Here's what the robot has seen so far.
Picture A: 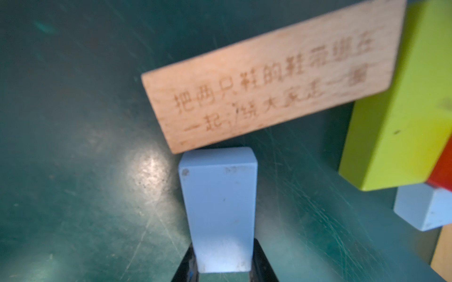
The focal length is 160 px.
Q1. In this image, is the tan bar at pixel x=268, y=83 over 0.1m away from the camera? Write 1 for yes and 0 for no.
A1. 0

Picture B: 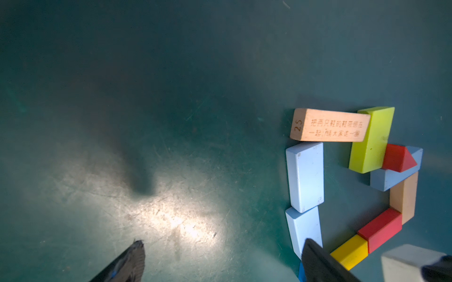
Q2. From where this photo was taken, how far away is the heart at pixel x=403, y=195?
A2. The photo places the heart at pixel x=403, y=195 at a depth of 0.195m.

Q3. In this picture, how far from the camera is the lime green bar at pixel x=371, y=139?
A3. Measured from the camera, the lime green bar at pixel x=371, y=139 is 0.152m away.

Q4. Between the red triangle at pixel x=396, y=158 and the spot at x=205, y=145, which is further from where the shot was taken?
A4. Ranking the spot at x=205, y=145 and the red triangle at pixel x=396, y=158 by depth, the farther comes out as the red triangle at pixel x=396, y=158.

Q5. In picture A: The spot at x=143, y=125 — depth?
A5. The spot at x=143, y=125 has a depth from the camera of 0.062m.

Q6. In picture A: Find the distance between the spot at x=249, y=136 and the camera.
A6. The camera sees the spot at x=249, y=136 at a depth of 0.067m.

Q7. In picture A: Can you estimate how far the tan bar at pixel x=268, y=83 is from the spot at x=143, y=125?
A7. distance from the spot at x=143, y=125 to the tan bar at pixel x=268, y=83 is roughly 0.049m

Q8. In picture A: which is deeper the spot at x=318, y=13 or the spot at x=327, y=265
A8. For the spot at x=318, y=13 versus the spot at x=327, y=265, the deeper object is the spot at x=327, y=265.

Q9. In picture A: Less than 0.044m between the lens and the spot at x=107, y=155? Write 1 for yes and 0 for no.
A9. 0

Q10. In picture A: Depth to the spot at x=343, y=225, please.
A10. The spot at x=343, y=225 lies at roughly 0.094m from the camera.

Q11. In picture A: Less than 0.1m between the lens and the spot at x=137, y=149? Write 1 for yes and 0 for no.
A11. 1

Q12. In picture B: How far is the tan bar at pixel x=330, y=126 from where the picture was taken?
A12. The distance between the lens and the tan bar at pixel x=330, y=126 is 0.133m.

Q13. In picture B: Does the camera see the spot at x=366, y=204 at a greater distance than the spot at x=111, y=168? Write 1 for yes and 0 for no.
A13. 1

